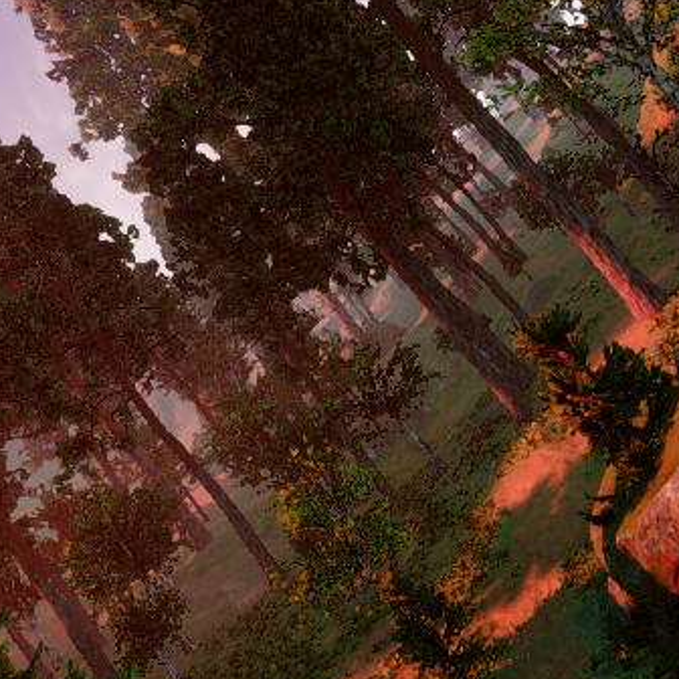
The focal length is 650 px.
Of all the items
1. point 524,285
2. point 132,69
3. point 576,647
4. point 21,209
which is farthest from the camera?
point 132,69

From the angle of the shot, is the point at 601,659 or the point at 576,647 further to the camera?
the point at 576,647

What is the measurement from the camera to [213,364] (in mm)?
66236

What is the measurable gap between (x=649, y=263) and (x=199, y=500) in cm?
6217

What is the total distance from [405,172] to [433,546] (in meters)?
14.1

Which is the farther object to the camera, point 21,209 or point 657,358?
point 21,209

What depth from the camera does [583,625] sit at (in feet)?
53.7

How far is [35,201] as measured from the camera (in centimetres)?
3833

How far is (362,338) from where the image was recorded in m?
69.3

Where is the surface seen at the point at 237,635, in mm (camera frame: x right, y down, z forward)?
(-4838, 13672, 34573)

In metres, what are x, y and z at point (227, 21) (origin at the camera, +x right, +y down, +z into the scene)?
(-4.96, -14.06, 26.47)

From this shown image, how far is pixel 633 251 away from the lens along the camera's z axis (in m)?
34.6

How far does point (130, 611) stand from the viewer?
3125 centimetres

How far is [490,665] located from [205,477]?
2184 cm

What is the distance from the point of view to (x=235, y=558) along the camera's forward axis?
48994mm

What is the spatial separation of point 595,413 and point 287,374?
27432mm

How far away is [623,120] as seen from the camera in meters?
62.1

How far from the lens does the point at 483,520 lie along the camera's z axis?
77.5 ft

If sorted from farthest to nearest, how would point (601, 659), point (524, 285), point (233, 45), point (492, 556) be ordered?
point (524, 285), point (233, 45), point (492, 556), point (601, 659)

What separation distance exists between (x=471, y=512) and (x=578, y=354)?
13.2 meters

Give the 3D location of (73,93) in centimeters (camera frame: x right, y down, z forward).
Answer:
(-2893, -2692, 6723)

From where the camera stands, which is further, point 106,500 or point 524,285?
point 524,285

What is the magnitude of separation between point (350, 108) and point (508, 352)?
45.1 feet
